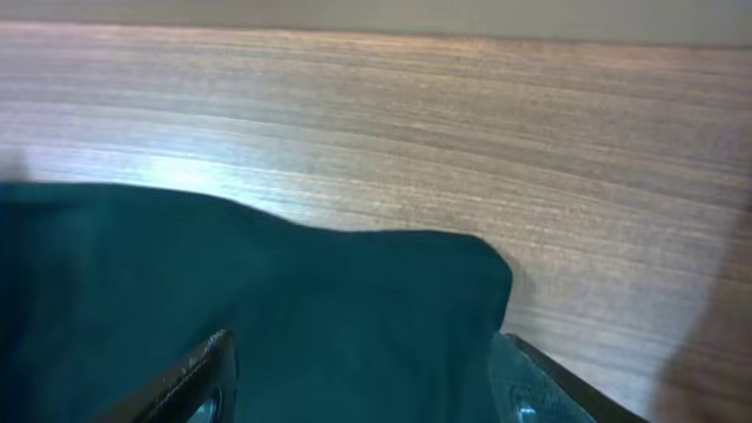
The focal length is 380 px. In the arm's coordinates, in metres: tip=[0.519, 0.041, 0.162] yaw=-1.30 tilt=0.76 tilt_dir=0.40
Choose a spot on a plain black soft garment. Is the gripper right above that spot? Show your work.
Plain black soft garment: at (361, 311)
Going straight down, the gripper lands at: (403, 342)
Gap right in the image ~ -0.030 m
Gap up in the image ~ 0.021 m
Image right, in the arm's axes = (cos(yaw), sin(yaw)) = (cos(-1.30), sin(-1.30)) = (0.267, -0.964)
Image up, in the arm's axes = (-sin(yaw), cos(yaw)) = (0.964, 0.267)
Move = gap right * image right + gap up * image up = -0.030 * (0.267, -0.964) + 0.021 * (0.964, 0.267) = (0.012, 0.035) m
Goal = tip + move = (0.519, 0.041) + (0.012, 0.035) = (0.531, 0.076) m
Distance to move = sqrt(0.012**2 + 0.035**2) = 0.037 m
Lined up (within 0.02 m)? 0.037 >= 0.02, so no
